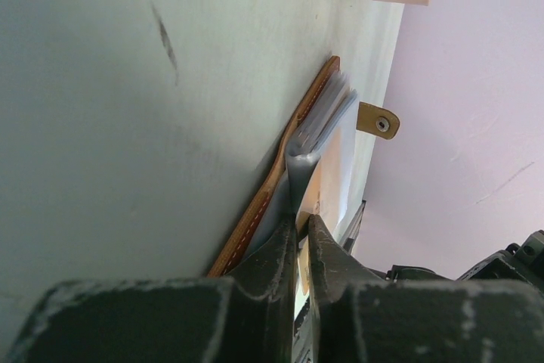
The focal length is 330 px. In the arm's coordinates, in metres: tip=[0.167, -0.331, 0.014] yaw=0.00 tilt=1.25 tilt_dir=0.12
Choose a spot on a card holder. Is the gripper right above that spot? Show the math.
Card holder: pixel (378, 121)
Going straight down, the gripper lands at: (277, 215)
Offset right in the image ~ 0.087 m
Offset up in the image ~ 0.003 m
Image right, in the arm's axes = (cos(yaw), sin(yaw)) = (cos(0.00), sin(0.00)) = (1.000, 0.000)
Image up, in the arm's axes = (-sin(yaw), cos(yaw)) = (0.000, 1.000)
Move = offset right * image right + offset up * image up = 0.087 * (1.000, 0.000) + 0.003 * (0.000, 1.000) = (0.087, 0.003) m
Goal = tip + move = (0.167, -0.331) + (0.087, 0.003) = (0.254, -0.328) m
Length of the move = sqrt(0.087**2 + 0.003**2) = 0.087 m
Lined up (within 0.02 m)? 0.087 >= 0.02, so no
